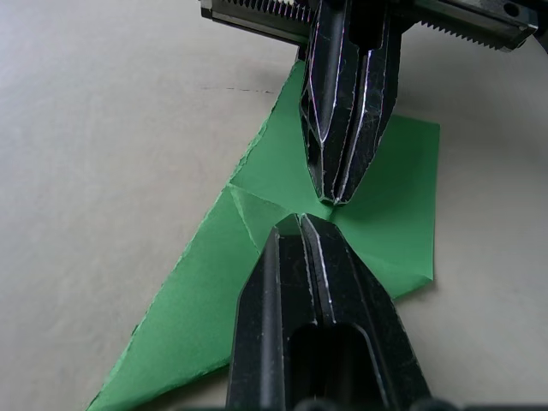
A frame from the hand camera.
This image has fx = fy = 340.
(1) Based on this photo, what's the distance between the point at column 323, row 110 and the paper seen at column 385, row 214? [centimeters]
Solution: Around 4.0 cm, point to point.
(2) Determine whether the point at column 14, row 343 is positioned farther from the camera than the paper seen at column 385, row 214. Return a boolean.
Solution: False
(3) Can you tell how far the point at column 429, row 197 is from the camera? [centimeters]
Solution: About 11.9 cm from the camera.
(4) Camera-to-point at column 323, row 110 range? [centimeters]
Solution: It's about 10.5 cm away.
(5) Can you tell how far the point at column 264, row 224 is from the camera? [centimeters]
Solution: About 10.1 cm.
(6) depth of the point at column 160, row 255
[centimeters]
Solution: The depth is 9.7 cm.
